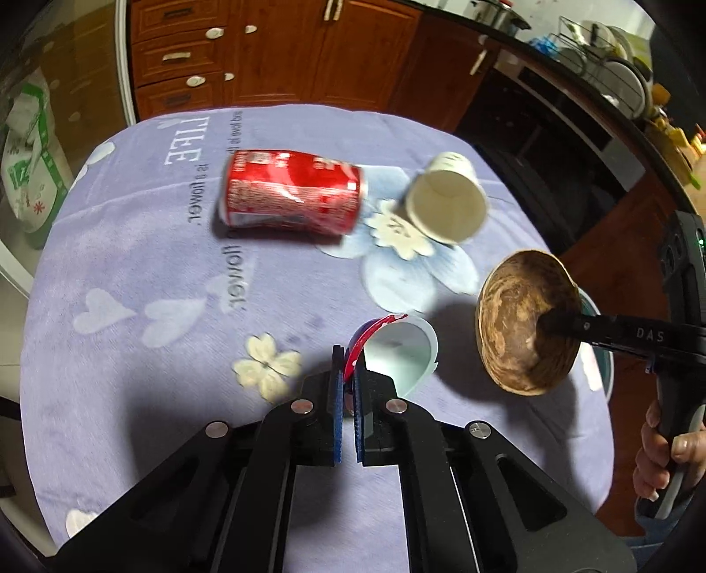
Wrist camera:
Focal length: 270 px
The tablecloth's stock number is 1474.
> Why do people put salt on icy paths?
Salt lowers the freezing point of water, which helps the ice melt.
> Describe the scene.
A table in a kitchen is covered with a purple cloth printed with flowers and hearts, and a red can and some cups are on it. A gripper reaches in from the bottom, and a second one on the right, held by a person's hand, grips a brown bowl. Wooden cabinets and a counter with dishes are in the background.
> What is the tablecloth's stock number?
The tablecloth's stock number is 1474.
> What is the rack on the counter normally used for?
It is normally used for holding dishes while they dry.
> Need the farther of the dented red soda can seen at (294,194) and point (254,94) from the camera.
Point (254,94).
